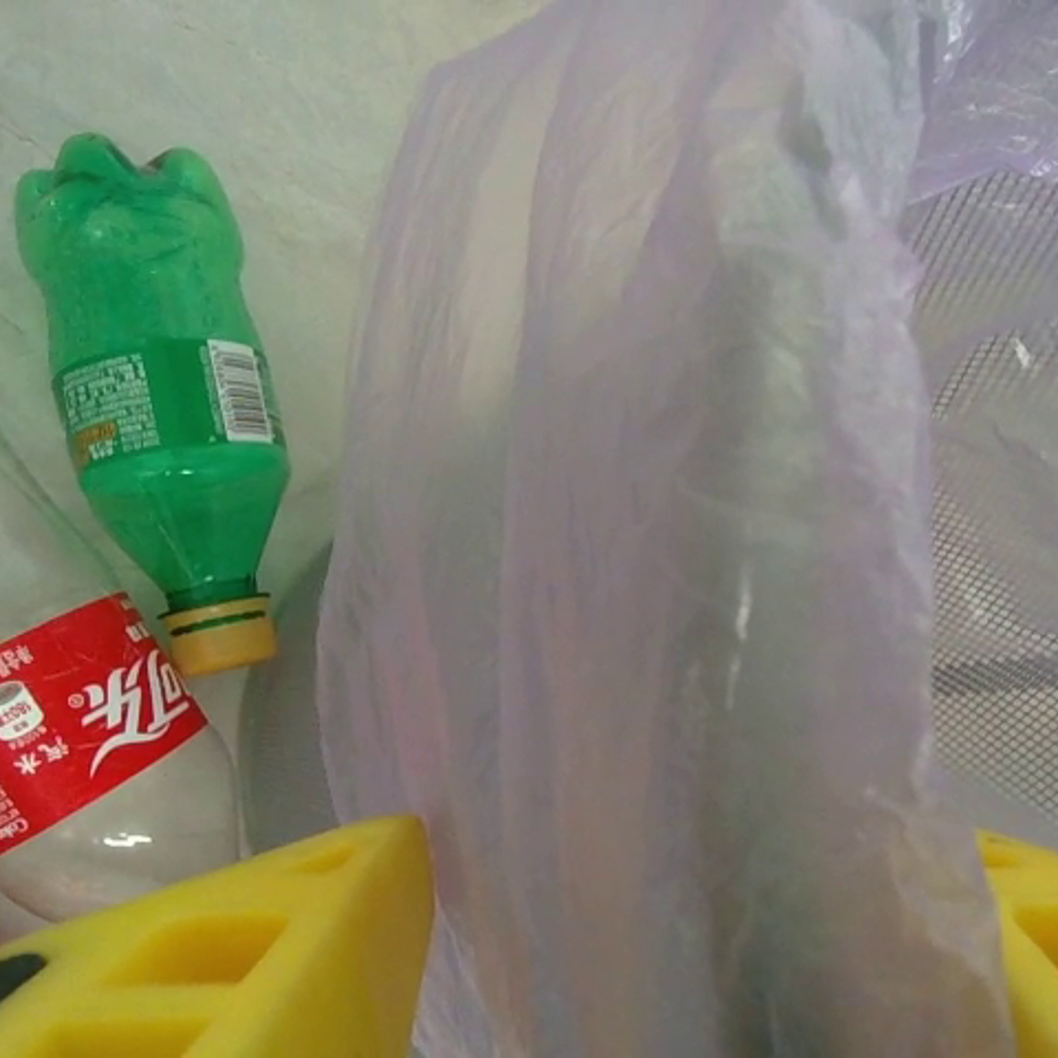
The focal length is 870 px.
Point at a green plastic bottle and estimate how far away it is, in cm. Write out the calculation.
Pixel: (133, 247)
Endpoints: (104, 138), (233, 667)
Apparent size = sqrt((233 - 104)^2 + (667 - 138)^2) = 545 px
Real size ≈ 17.2 cm
Distance from the camera = focal length * real size / apparent size = 870 * 17.2 / 545 = 27.5 cm
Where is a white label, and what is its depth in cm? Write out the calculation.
Pixel: (245, 417)
Endpoints: (228, 342), (252, 441)
Apparent size = sqrt((252 - 228)^2 + (441 - 342)^2) = 102 px
Real size ≈ 3.2 cm
Distance from the camera = focal length * real size / apparent size = 870 * 3.2 / 102 = 27.3 cm
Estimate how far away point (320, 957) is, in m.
0.063
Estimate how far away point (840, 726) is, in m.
0.065
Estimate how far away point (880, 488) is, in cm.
6.9
